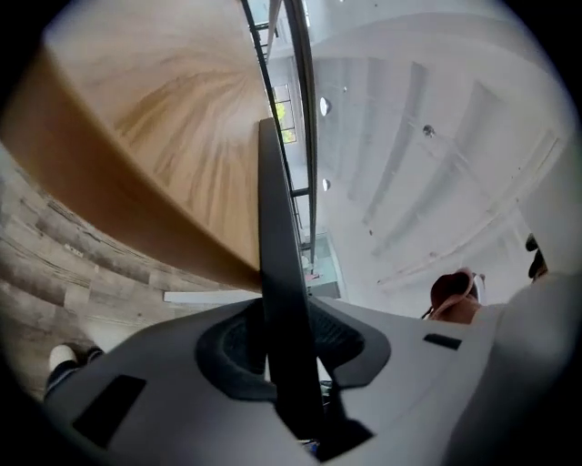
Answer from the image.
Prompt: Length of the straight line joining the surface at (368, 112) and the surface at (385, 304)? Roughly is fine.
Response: I'd say 6.6 m.

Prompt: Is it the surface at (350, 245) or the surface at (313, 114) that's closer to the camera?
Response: The surface at (313, 114) sits closer.

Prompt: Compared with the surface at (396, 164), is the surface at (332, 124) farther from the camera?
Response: Yes

